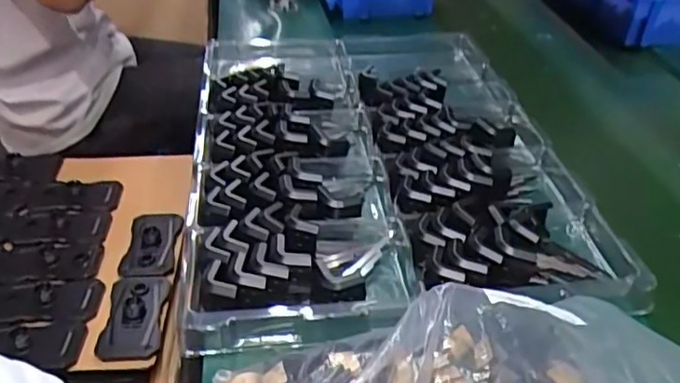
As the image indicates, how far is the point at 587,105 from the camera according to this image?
0.96 meters

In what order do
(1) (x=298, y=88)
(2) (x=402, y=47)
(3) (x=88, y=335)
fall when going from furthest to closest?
(2) (x=402, y=47) → (1) (x=298, y=88) → (3) (x=88, y=335)

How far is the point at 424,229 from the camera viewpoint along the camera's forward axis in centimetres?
50.3

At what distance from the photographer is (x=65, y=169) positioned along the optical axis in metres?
0.82

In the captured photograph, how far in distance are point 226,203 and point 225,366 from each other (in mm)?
142

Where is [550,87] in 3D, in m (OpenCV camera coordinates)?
(0.333, -0.165, 0.963)

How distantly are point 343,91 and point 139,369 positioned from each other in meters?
0.40

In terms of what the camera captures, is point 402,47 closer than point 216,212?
No

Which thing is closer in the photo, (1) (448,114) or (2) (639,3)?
(1) (448,114)

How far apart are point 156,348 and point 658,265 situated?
56.2 cm

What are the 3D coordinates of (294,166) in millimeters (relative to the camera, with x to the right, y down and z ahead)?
(-41, -23, 546)

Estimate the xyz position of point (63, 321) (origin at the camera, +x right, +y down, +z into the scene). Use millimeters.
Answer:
(-279, 132, 614)

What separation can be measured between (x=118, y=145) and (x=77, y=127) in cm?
9.1

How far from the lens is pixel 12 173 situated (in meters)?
0.80

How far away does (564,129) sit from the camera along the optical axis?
94.8 centimetres

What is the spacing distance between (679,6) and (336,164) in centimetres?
63.7

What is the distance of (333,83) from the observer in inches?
30.28

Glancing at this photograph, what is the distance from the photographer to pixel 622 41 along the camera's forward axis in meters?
0.92

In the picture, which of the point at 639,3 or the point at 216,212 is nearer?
the point at 216,212

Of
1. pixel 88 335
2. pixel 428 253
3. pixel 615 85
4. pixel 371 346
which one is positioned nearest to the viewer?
pixel 371 346

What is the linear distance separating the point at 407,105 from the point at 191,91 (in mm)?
572

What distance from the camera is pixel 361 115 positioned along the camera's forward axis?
2.236 ft

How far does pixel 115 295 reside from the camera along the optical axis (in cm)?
62.9
